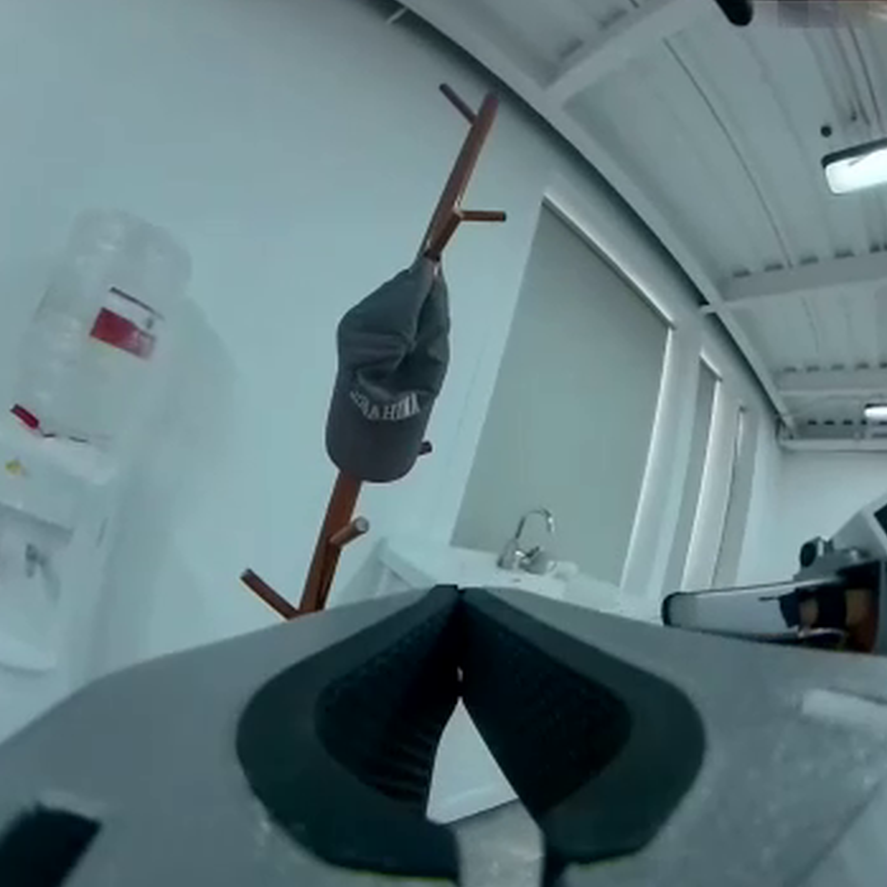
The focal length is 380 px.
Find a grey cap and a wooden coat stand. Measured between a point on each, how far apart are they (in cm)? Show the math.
Grey cap: at (392, 339), depth ≈ 40.4 cm
Wooden coat stand: at (341, 529), depth ≈ 41.6 cm
Gap across the image ≈ 22.3 cm
Depth gap = 41.6 - 40.4 = 1.2 cm
Straight-line distance = √(gap across the image² + depth gap²) = √(22.3² + 1.2²) = 22.3 cm
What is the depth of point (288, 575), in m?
1.008
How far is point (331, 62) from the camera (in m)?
1.105
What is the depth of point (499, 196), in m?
1.526
